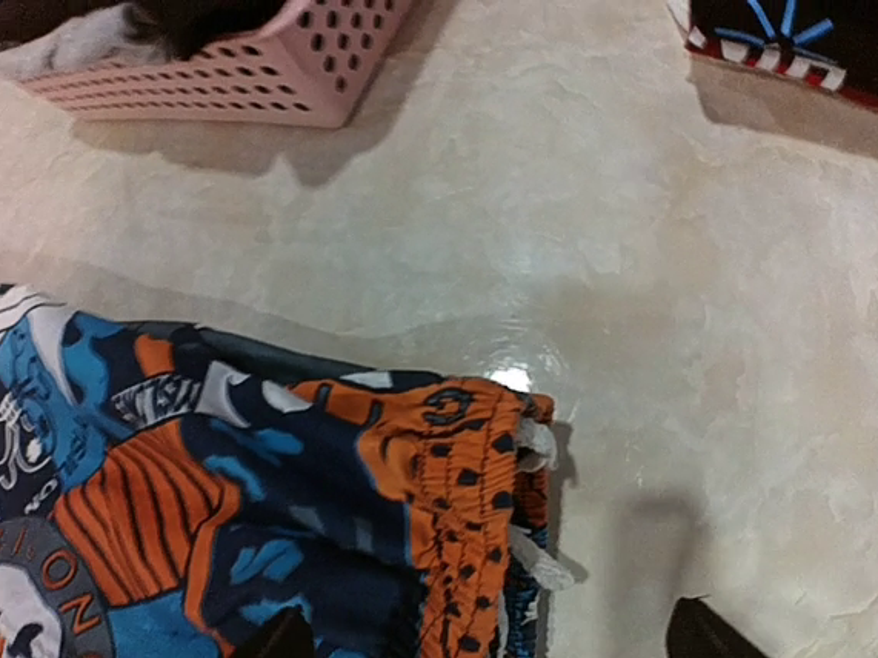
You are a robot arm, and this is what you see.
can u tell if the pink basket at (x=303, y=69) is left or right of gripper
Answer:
Left
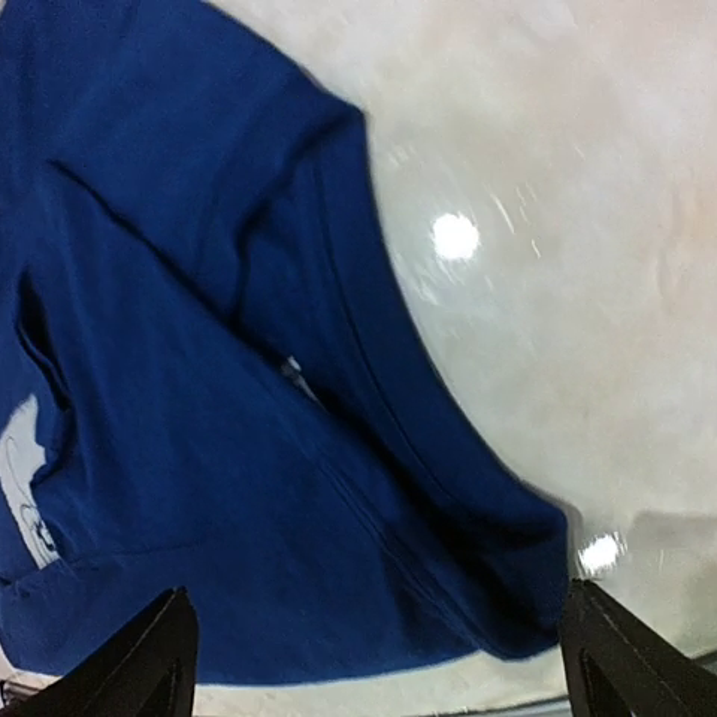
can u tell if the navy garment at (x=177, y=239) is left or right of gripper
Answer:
Left
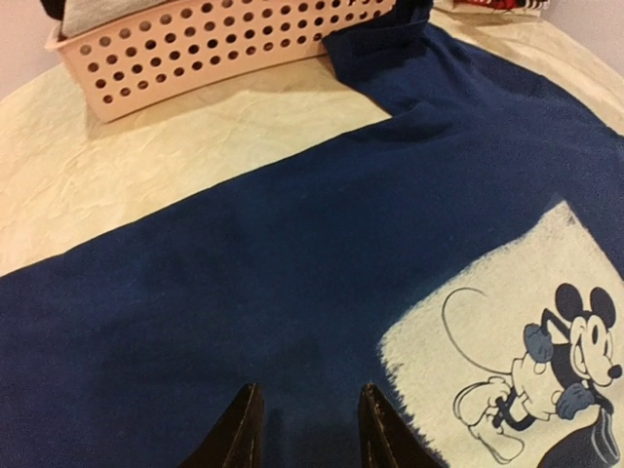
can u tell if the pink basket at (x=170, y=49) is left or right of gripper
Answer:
Left
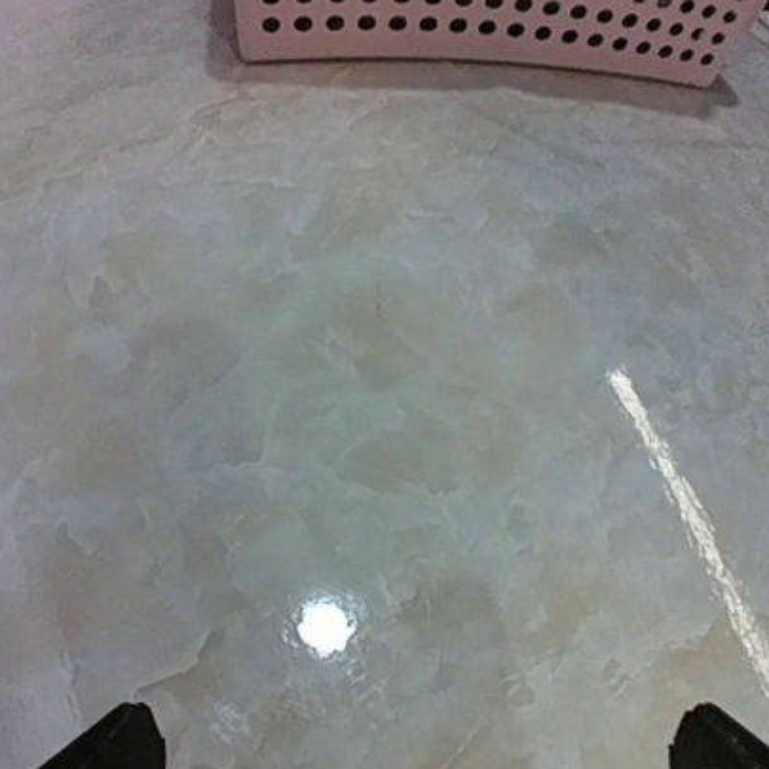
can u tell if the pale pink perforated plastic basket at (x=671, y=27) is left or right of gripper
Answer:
Right
